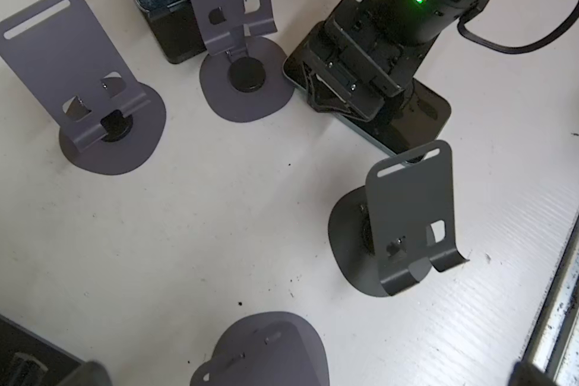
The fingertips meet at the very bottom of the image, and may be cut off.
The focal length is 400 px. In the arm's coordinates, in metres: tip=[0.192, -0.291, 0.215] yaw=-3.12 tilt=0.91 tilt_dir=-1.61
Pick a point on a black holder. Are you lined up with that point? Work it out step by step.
Black holder: at (176, 34)
Where the gripper would land if lowered straight down: (293, 369)
Gap right in the picture ≈ -0.101 m
Gap up in the picture ≈ 0.239 m
Picture right, in the arm's axes = (cos(yaw), sin(yaw)) = (cos(-3.12), sin(-3.12)) = (-1.000, -0.022)
Picture up, in the arm's axes = (-sin(yaw), cos(yaw)) = (0.022, -1.000)
Move = gap right × picture right + gap up × picture up = -0.101 × (-1.000, -0.022) + 0.239 × (0.022, -1.000) = (0.106, -0.237) m
New position = tip + move = (0.192, -0.291) + (0.106, -0.237) = (0.298, -0.528) m
Length of the move = √(0.106² + (-0.237)²) = 0.260 m
Lined up (within 0.02 m)? 0.260 ≥ 0.02, so no
